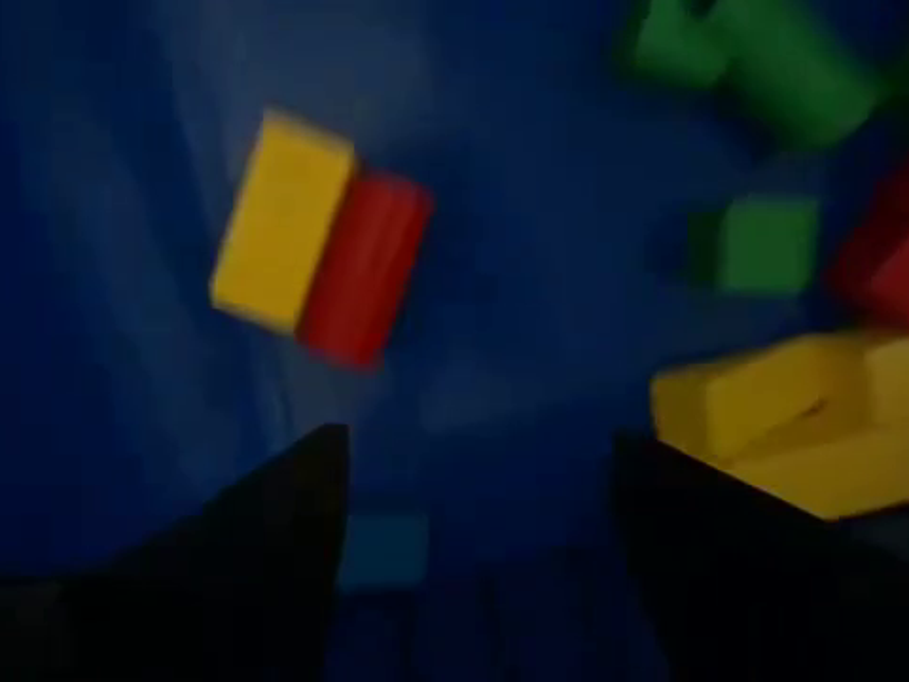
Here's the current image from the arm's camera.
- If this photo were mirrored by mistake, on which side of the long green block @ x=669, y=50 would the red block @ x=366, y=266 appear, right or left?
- right
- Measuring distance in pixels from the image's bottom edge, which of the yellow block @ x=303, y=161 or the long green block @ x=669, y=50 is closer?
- the yellow block
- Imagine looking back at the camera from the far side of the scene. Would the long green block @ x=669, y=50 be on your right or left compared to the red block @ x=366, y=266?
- left
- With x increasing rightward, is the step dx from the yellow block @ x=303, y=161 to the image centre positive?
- yes
